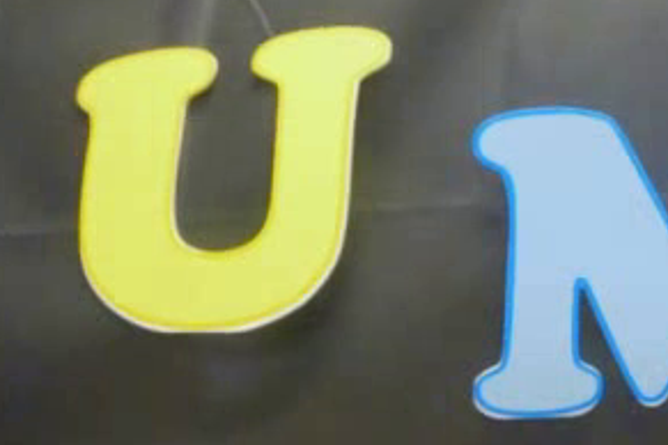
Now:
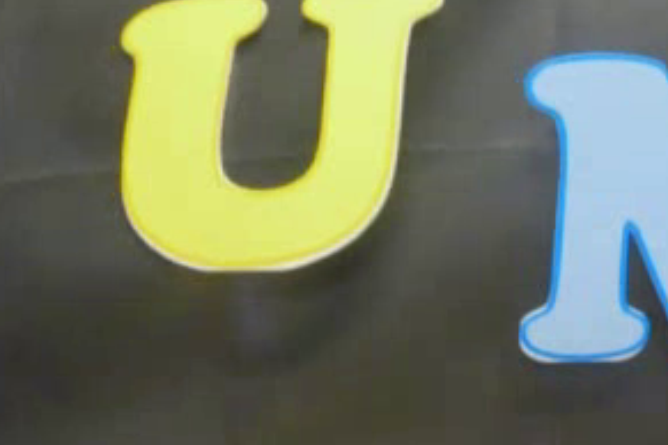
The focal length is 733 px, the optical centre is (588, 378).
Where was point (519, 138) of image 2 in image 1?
[469, 196]
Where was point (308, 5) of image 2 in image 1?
[258, 61]
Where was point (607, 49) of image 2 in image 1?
[554, 103]
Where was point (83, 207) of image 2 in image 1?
[44, 266]
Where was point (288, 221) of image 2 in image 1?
[241, 283]
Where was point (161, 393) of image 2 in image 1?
out of view
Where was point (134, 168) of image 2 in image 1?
[91, 228]
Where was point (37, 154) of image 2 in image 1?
out of view
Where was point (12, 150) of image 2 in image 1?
out of view
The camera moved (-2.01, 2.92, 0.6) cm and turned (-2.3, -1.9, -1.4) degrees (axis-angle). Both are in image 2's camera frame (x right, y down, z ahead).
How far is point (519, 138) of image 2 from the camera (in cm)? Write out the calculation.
Match in image 1: (469, 196)
Lens distortion: too large to triangulate
Estimated depth ≈ 63.7 cm
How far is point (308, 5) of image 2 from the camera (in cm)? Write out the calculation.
Match in image 1: (258, 61)
Lens distortion: too large to triangulate
Estimated depth ≈ 61.0 cm
